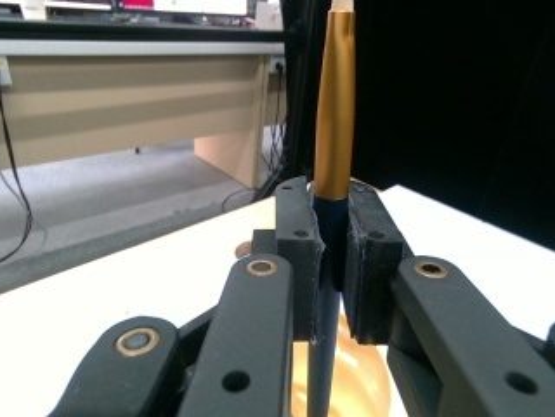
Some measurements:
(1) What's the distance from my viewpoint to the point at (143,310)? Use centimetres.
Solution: around 29.2cm
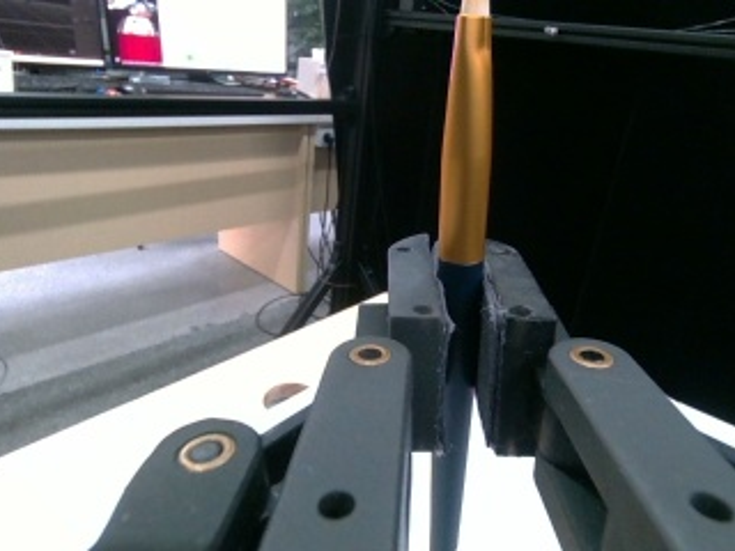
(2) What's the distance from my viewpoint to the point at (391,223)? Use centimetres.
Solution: around 149.2cm
